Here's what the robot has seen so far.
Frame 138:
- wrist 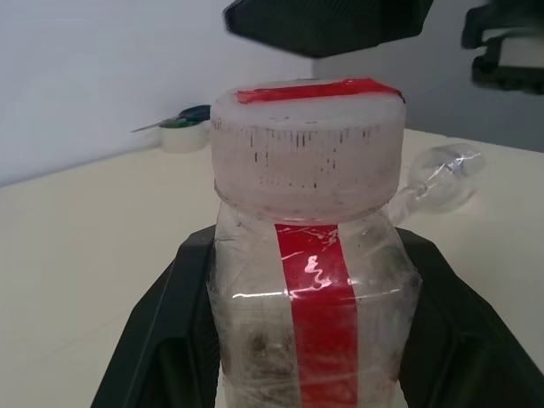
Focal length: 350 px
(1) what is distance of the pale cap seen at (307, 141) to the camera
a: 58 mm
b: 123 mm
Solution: a
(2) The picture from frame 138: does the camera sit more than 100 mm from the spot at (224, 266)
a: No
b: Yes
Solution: a
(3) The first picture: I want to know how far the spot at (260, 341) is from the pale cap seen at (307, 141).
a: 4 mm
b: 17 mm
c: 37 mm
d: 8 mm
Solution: c
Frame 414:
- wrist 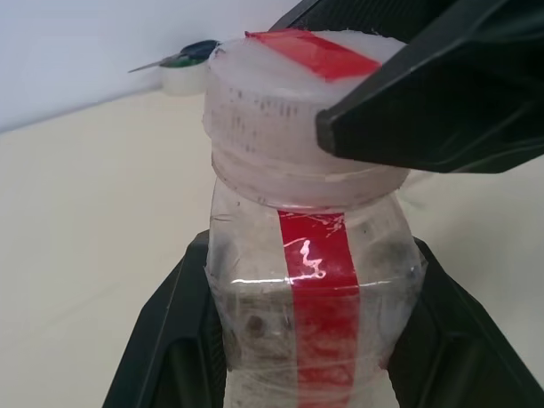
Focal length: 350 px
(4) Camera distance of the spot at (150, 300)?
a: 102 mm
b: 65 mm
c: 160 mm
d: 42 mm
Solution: b
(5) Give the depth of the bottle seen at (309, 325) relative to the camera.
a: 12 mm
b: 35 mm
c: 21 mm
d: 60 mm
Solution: d
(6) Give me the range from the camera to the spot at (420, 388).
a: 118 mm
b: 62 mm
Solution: b
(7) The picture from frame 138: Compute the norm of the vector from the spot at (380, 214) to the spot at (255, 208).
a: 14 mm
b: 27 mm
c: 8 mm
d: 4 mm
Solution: b
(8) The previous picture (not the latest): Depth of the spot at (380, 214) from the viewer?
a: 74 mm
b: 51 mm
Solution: a
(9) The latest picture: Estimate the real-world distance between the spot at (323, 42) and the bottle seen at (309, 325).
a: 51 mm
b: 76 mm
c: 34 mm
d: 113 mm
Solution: a
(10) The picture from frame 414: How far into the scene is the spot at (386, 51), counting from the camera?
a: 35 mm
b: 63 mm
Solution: b
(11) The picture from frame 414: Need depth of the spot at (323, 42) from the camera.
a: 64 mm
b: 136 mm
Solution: a
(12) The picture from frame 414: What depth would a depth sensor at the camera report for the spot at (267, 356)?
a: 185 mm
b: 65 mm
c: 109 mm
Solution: b
